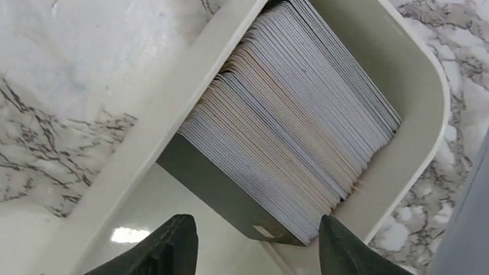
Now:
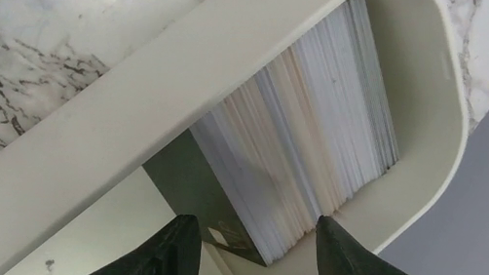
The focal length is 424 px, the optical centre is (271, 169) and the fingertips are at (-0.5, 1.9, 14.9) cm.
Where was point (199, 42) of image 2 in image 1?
[185, 76]
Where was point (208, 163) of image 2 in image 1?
[218, 167]
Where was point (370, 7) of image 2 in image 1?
[315, 0]
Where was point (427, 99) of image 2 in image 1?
[402, 62]
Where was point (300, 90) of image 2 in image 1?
[274, 86]
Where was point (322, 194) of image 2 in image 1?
[335, 170]
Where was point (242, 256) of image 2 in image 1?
[286, 243]
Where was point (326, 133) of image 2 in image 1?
[316, 116]
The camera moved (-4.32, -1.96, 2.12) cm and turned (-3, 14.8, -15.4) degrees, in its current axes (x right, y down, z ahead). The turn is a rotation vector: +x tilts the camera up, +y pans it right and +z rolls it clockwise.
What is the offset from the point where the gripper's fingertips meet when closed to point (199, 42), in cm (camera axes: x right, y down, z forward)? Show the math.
Match in image 1: (185, 76)
Lens distortion: small
Corrected for the turn = (185, 76) rotated by (3, -14.8, 15.4) degrees = (96, 7)
Shift in x = 96 − 199 = -103 px
Pixels from centre = 96 − 271 = -175 px
Depth = (focal length × move right − pixels from centre × move ahead) ÷ shift = (424 × (-4.32) − (-175) × 2.12) ÷ (-103) = (-1831.68 − (-371)) ÷ (-103) = -1460.68 ÷ (-103) = 14.2 cm
Right of the camera = (x − centre x) × depth ÷ focal length = (199 − 271) × 14.2 ÷ 424 = -2.4 cm
Down from the camera = (y − centre y) × depth ÷ focal length = (42 − 169) × 14.2 ÷ 424 = -4.3 cm
Offset = (right, down, depth) − fingertips = (-2.4, -4.3, 14.2) − (-0.5, 1.9, 14.9) = (-1.9, -6.2, -0.7) cm
Between the fingers? no
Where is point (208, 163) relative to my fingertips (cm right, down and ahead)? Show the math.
Match in image 1: (218, 167)
Lens distortion: small
Corrected for the turn = (218, 167) rotated by (3, -14.8, 15.4) degrees = (107, 114)
Shift in x = 107 − 208 = -101 px
Pixels from centre = 107 − 271 = -164 px
Depth = (focal length × move right − pixels from centre × move ahead) ÷ shift = (424 × (-4.32) − (-164) × 2.12) ÷ (-101) = (-1831.68 − (-347.68)) ÷ (-101) = -1484 ÷ (-101) = 14.7 cm
Right of the camera = (x − centre x) × depth ÷ focal length = (208 − 271) × 14.7 ÷ 424 = -2.2 cm
Down from the camera = (y − centre y) × depth ÷ focal length = (163 − 169) × 14.7 ÷ 424 = -0.2 cm
Offset = (right, down, depth) − fingertips = (-2.2, -0.2, 14.7) − (-0.5, 1.9, 14.9) = (-1.7, -2.1, -0.2) cm
Between the fingers? maybe
